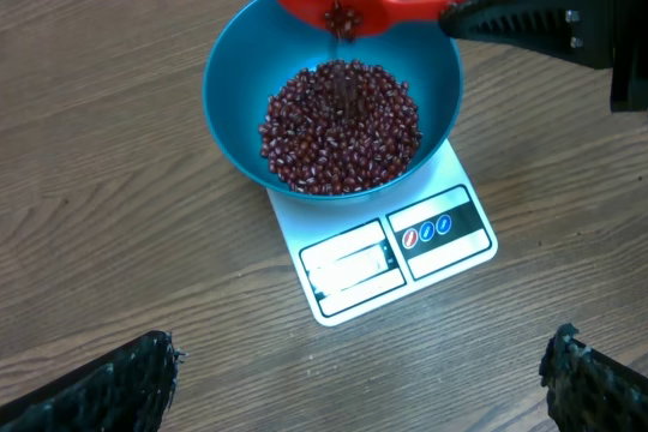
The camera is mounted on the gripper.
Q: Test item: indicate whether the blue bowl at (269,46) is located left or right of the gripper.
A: Going by the photo, left.
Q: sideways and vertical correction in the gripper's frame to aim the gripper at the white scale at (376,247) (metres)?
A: Move 0.009m to the right and 0.081m down.
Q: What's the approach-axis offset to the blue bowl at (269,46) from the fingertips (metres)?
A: 0.248m from the fingertips.
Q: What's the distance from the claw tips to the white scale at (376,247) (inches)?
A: About 8.1in straight-line.
